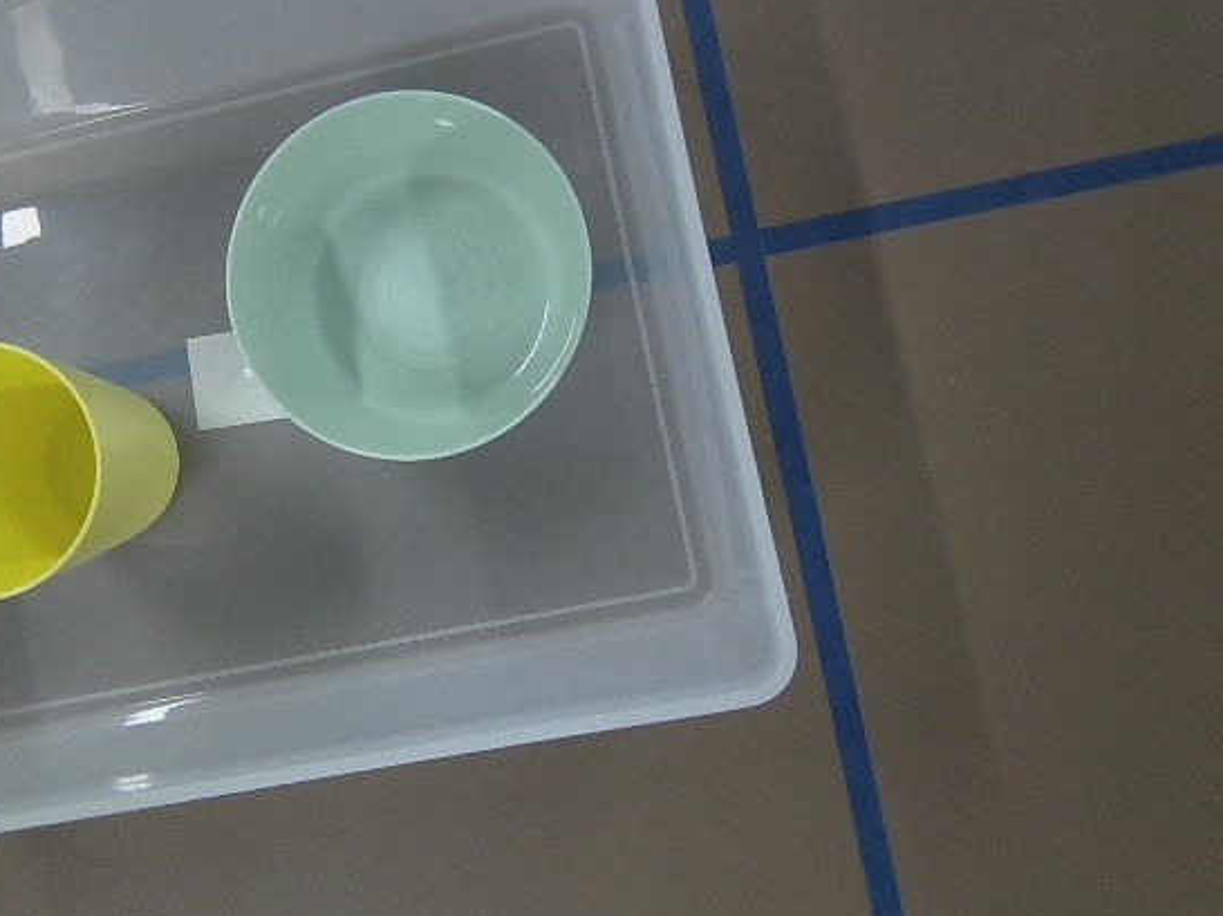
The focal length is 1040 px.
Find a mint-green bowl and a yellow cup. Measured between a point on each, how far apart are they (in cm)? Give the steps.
Mint-green bowl: pixel (408, 254), depth ≈ 38.2 cm
Yellow cup: pixel (5, 466), depth ≈ 36.1 cm
Gap across the image ≈ 15.7 cm
Depth gap = 38.2 - 36.1 = 2.1 cm
Distance = sqrt(gap across the image^2 + depth gap^2) = sqrt(15.7^2 + 2.1^2) = 15.8 cm
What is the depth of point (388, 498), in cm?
38.0
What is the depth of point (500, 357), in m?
0.38
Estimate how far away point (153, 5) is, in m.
0.33
